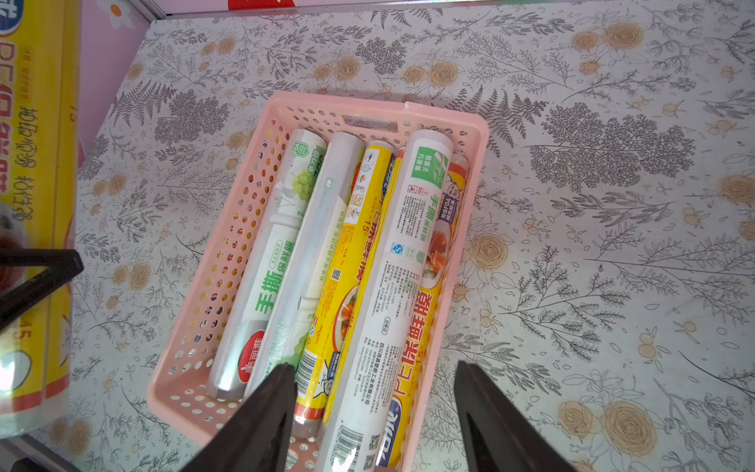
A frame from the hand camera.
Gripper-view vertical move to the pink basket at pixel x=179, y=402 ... down
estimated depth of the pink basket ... 26.2 cm
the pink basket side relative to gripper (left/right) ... left
